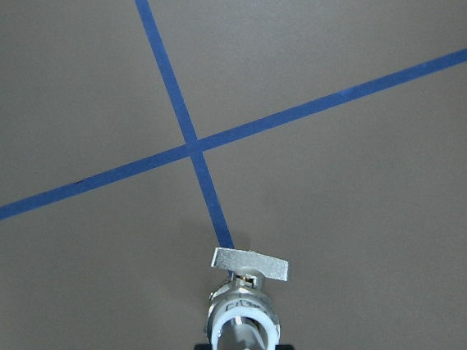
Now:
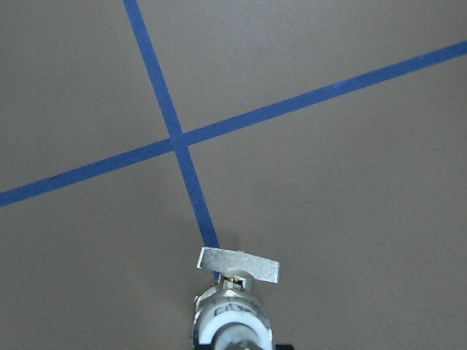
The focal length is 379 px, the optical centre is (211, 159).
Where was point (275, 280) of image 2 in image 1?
[284, 278]
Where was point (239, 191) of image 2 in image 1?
[251, 194]
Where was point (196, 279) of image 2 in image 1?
[211, 276]
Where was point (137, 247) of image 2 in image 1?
[156, 247]
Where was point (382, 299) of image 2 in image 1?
[389, 296]
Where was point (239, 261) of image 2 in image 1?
[250, 260]
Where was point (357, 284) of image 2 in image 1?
[365, 281]
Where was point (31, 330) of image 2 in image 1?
[59, 325]
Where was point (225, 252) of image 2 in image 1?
[237, 252]
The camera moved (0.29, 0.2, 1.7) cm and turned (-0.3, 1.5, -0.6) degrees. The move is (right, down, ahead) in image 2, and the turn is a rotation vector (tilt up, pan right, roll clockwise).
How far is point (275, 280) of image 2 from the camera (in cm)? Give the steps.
In image 1: (284, 278)
Lens distortion: small
With the camera's turn undone = (284, 278) rotated by (0.3, -1.5, 0.6) degrees = (272, 276)
Disparity in y = 276 - 280 = -4 px, too small to triangulate
Depth ≈ 21.9 cm
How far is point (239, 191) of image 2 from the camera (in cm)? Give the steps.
In image 1: (251, 194)
Lens distortion: small
With the camera's turn undone = (251, 194) rotated by (0.3, -1.5, 0.6) degrees = (241, 192)
Disparity in x = 241 - 239 = 2 px, too small to triangulate
Depth ≈ 27.2 cm
